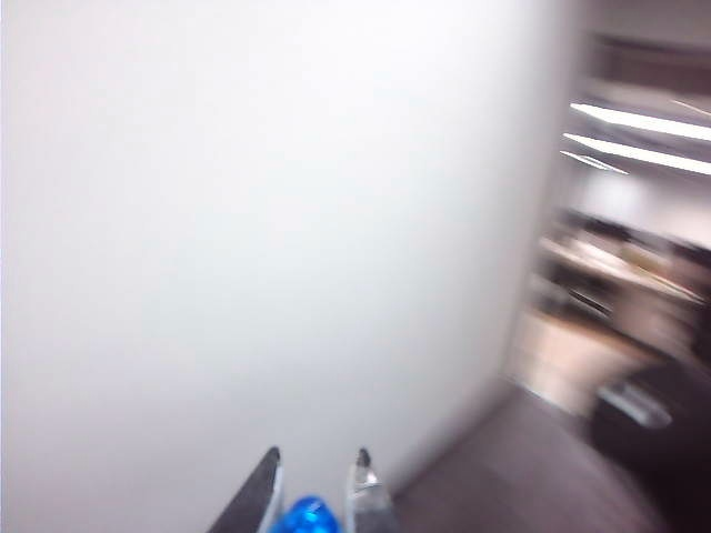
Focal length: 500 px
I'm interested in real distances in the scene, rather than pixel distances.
Measure the straight-line distance from pixel x=323, y=297 to pixel x=659, y=192.

299.2cm

Of the two, pixel x=323, y=297 and pixel x=6, y=51, which is closest to the camera?

pixel x=6, y=51

Give the depth of pixel x=642, y=288 relative to the camera.

295.5cm

what depth is pixel x=309, y=225 at

101.2cm

Looking at this photo, is pixel x=151, y=439 or pixel x=659, y=192 farther from where the picture was taken?

pixel x=659, y=192

